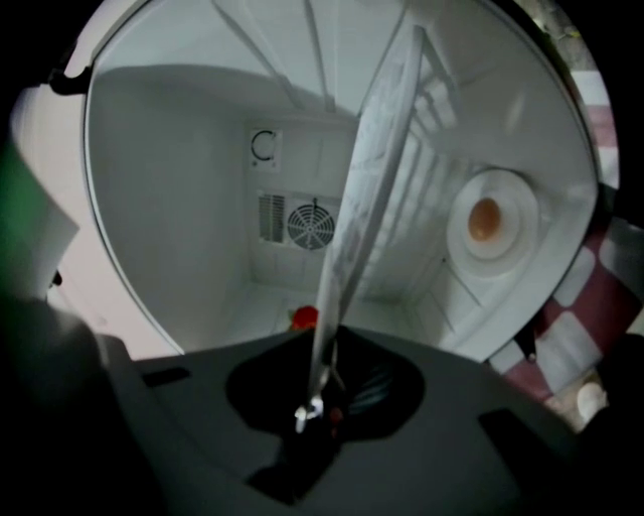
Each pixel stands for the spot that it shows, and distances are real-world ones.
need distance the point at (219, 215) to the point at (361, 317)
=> Looks like 13.2 inches.
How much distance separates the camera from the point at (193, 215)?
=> That's 5.7 inches.
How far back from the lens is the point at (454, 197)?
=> That's 8.2 inches.
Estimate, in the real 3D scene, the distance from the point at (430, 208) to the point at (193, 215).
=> Close to 13.9 inches.
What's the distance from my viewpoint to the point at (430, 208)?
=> The camera is 9.0 inches from the point at (430, 208).
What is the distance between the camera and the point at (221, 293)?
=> 9.2 inches, roughly.
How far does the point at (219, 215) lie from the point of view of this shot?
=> Depth: 7.7 inches.
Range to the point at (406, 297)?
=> Its depth is about 13.1 inches.
